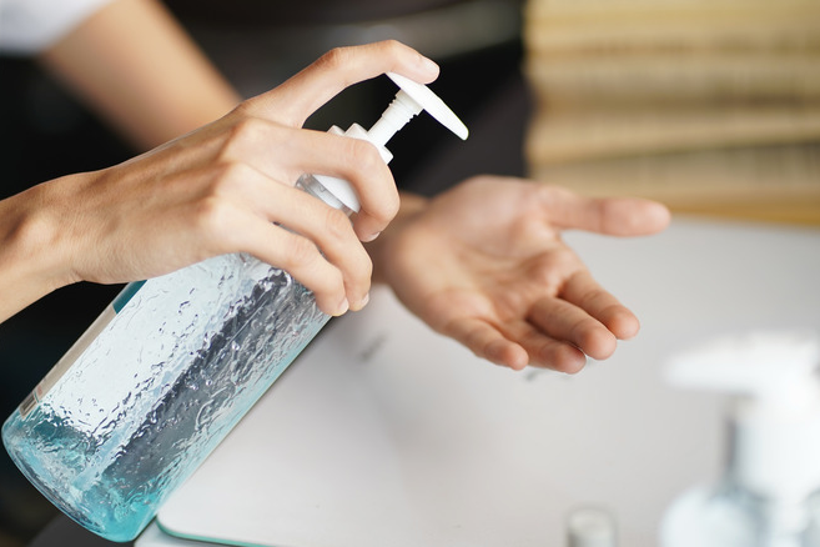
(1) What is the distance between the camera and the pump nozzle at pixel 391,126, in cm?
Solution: 49.3
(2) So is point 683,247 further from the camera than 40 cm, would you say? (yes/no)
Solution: Yes.
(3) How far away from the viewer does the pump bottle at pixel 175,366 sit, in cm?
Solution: 50.6
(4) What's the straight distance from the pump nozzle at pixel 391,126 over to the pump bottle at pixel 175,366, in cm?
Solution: 11.8
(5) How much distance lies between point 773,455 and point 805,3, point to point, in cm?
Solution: 35.3
